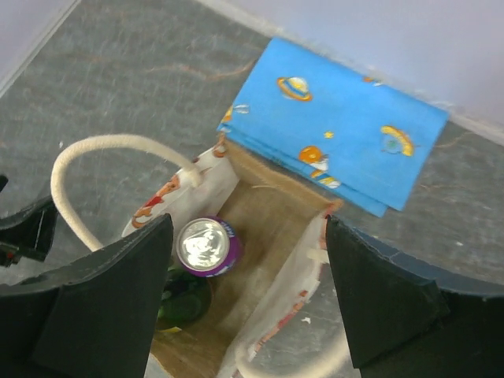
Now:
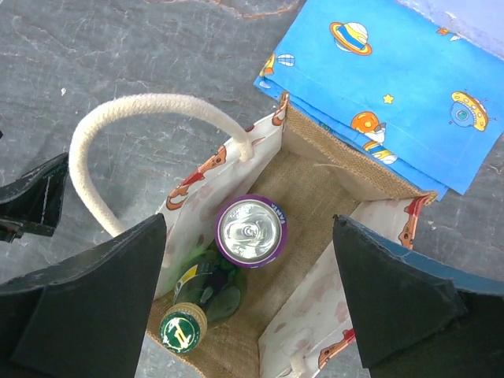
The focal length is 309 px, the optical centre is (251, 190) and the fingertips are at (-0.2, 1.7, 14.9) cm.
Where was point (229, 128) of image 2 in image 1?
[175, 159]
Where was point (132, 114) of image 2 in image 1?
[96, 149]
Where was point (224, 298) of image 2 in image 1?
[183, 302]
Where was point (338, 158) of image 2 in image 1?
[268, 180]
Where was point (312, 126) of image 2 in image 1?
[243, 155]
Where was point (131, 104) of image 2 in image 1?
[94, 141]
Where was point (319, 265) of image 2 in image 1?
[277, 280]
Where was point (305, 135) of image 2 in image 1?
[242, 163]
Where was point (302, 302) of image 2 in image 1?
[262, 312]
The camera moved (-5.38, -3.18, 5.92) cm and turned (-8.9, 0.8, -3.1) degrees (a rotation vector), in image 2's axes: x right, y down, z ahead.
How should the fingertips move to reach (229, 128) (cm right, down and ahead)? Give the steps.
Same point in image 1: (175, 159)
Lens distortion: small
Corrected for the turn = (175, 159) rotated by (8.9, -0.8, 3.1) degrees = (171, 105)
Parallax in x = 171 - 229 = -58 px
Pixels from centre = 171 - 251 = -80 px
Depth = (focal length · move right - pixels from centre · move ahead) / parallax = (309 · (-5.38) - (-80) · 5.92) / (-58) = (-1662.42 - (-473.6)) / (-58) = -1188.82 / (-58) = 20.5 cm
Right of the camera = (x - centre x) · depth / focal length = (229 - 251) · 20.5 / 309 = -1.5 cm
Down from the camera = (y - centre y) · depth / focal length = (128 - 190) · 20.5 / 309 = -4.1 cm
From the fingertips = (right, down, depth) - fingertips = (-1.5, -4.1, 20.5) - (-0.2, 1.7, 14.9) = (-1.3, -5.8, 5.6) cm
Would closing now pinch that exact spot? no
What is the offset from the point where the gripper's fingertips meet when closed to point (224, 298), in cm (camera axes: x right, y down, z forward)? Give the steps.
Same point in image 1: (183, 302)
Lens distortion: small
Corrected for the turn = (183, 302) rotated by (8.9, -0.8, 3.1) degrees = (177, 247)
Parallax in y = 247 - 298 = -51 px
Pixels from centre = 247 - 190 = 57 px
Depth = (focal length · move down - pixels from centre · move ahead) / parallax = (309 · (-3.18) - 57 · 5.92) / (-51) = (-982.62 - 337.44) / (-51) = -1320.06 / (-51) = 25.9 cm
Right of the camera ≈ -2.3 cm
Down from the camera ≈ 9.2 cm
From the fingertips = (right, down, depth) - fingertips = (-2.3, 9.2, 25.9) - (-0.2, 1.7, 14.9) = (-2.1, 7.5, 11.0) cm
Would closing now pinch that exact spot? no
